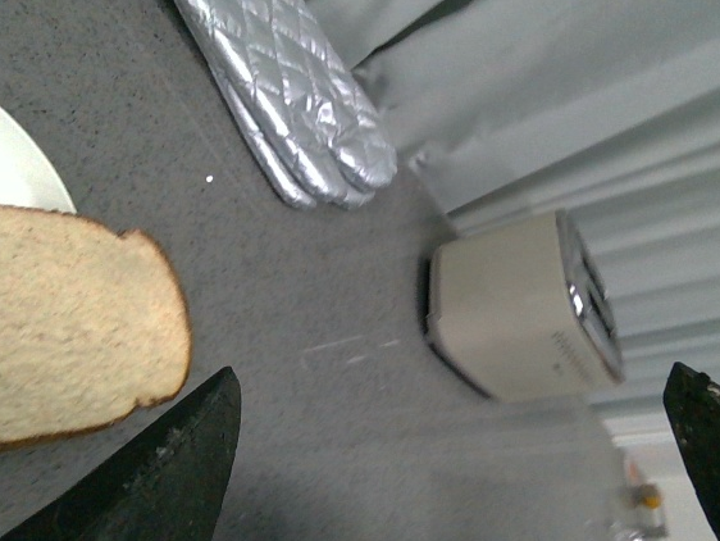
**Operator check: the bread seen at (67, 319) left or right of TCP?**
Left, that's it.

**Tell me the along-axis distance from the gripper's tips to the bread seen at (67, 319). (in cm)**
Roughly 11.2 cm ahead of the tips.

